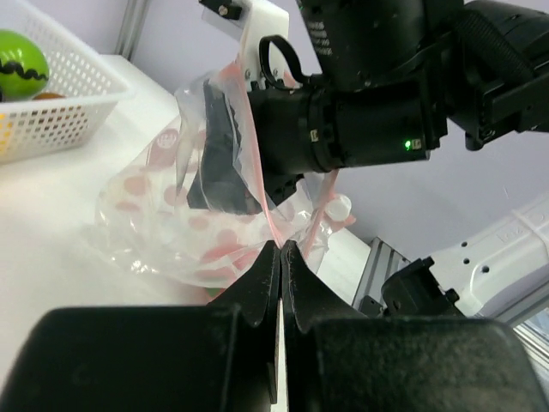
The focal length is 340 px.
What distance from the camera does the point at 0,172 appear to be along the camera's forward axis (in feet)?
1.220

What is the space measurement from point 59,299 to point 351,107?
0.994 feet

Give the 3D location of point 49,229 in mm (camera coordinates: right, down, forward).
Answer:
(-243, 24, 350)

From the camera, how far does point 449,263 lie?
14.38 inches

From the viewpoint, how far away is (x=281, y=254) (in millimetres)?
127

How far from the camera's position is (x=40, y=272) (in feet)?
1.028

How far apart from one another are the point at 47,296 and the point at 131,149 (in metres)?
0.279

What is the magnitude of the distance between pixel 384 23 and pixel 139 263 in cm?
33.7

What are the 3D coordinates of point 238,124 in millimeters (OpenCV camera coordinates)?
(-27, -54, 218)

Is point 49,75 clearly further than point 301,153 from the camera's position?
Yes

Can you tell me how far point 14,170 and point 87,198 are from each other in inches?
3.26

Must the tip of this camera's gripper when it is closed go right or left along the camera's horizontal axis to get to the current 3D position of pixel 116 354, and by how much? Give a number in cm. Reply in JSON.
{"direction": "left", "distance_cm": 1.6}

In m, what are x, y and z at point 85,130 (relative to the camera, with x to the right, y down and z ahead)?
(-0.254, -0.100, 0.435)

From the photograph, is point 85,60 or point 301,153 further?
point 85,60

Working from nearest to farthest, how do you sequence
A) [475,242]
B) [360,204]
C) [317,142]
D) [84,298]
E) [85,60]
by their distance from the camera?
1. [317,142]
2. [84,298]
3. [475,242]
4. [85,60]
5. [360,204]

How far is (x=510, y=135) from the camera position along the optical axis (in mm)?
562

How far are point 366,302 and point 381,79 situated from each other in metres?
0.428

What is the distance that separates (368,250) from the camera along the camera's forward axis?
2.203 feet

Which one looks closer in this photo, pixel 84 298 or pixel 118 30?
pixel 84 298

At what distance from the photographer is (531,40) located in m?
0.158

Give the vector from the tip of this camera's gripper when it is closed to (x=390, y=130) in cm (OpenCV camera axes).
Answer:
(6.2, -6.2, 3.8)

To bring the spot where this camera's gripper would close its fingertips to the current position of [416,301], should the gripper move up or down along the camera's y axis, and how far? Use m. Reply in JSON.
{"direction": "down", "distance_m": 0.086}

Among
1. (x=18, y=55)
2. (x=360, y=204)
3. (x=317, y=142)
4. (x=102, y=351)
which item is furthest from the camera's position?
(x=360, y=204)

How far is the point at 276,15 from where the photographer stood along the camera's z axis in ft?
0.757

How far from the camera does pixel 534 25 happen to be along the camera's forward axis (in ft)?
0.533

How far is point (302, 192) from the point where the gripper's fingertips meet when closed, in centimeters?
13.4

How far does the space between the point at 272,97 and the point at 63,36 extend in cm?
40.8
